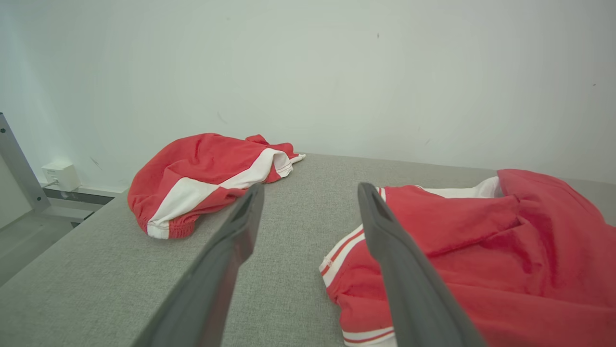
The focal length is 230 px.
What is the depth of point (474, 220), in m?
0.25
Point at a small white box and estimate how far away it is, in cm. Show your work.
Position in the image: (60, 176)
Edges: (55, 161), (67, 190)
Size in the image = sqrt((67 - 55)^2 + (190 - 161)^2) = 31 px
Physical size: about 10.5 cm
Depth = focal length * physical size / size in the image = 230 * 10.5 / 31 = 77.9 cm
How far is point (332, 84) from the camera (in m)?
0.60
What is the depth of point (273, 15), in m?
0.54
